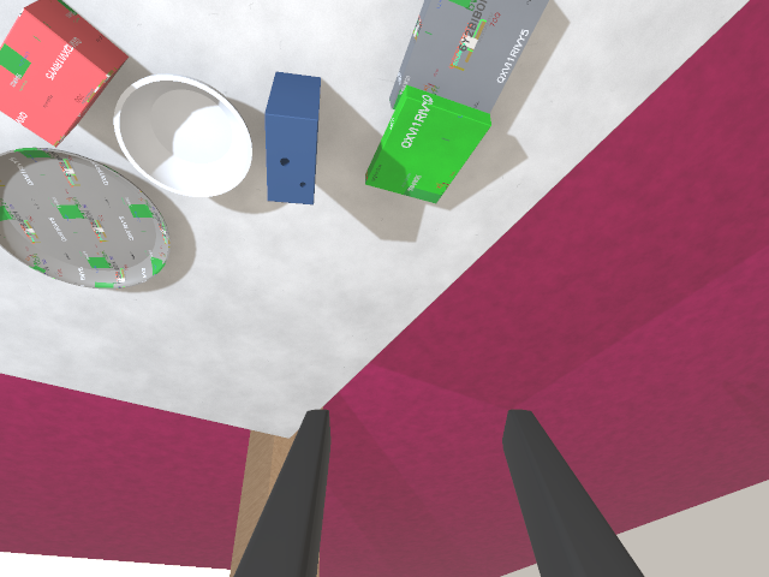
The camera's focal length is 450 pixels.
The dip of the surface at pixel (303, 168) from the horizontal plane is 0°.
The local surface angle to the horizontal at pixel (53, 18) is 90°.
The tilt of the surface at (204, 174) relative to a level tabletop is 48°.
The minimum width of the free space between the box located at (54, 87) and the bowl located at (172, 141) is 1 centimetre.
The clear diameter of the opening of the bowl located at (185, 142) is 8 centimetres.
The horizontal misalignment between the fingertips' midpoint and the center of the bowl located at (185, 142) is 14 centimetres.
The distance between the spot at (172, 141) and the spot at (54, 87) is 7 centimetres.
